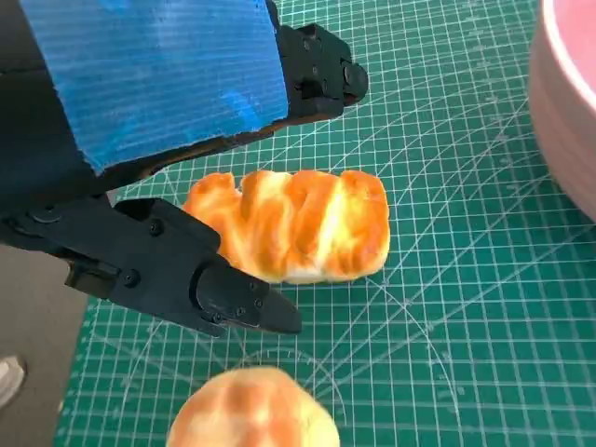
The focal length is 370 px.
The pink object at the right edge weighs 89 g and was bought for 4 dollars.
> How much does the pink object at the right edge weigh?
89 g
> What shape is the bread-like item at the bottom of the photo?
It looks round, like a bun.
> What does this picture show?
A black gripper with a blue patch reaches over two golden-brown bread-like items on a green gridded mat, with part of a pink bowl-like object at the right.
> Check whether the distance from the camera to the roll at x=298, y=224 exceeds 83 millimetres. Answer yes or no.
yes
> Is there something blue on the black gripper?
Yes, a blue patch that looks like tape covers part of the gripper.
